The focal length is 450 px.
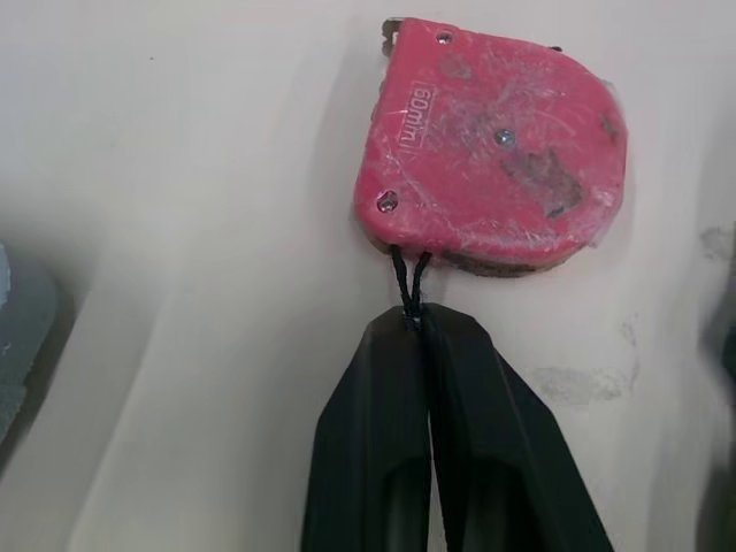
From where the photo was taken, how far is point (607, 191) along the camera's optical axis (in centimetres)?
9.9

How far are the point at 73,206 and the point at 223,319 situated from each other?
0.158 ft

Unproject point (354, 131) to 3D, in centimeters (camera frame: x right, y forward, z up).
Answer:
(-0.4, 11.8, 3.9)

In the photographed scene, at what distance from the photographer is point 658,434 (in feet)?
0.31

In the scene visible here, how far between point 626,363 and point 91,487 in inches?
4.56

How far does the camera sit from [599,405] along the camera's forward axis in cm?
9.7

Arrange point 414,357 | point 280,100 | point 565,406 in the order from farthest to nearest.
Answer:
point 280,100 > point 565,406 > point 414,357

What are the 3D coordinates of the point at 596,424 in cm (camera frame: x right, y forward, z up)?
(4.8, 9.6, -3.1)

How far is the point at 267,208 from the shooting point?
111 mm

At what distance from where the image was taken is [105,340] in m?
0.10

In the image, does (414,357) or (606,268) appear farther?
(606,268)

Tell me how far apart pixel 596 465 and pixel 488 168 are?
0.07 metres

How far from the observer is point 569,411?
96 mm

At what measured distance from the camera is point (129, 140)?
0.12 meters

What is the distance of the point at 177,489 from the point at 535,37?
14.6 centimetres

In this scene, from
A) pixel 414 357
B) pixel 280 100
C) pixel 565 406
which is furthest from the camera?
pixel 280 100

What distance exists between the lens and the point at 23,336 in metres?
0.09

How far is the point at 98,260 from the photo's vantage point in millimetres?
104

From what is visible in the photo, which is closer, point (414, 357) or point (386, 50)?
point (414, 357)

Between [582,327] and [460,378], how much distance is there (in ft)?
0.16

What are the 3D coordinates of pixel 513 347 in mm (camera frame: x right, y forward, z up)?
(32, 100, -15)

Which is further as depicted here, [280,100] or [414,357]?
[280,100]
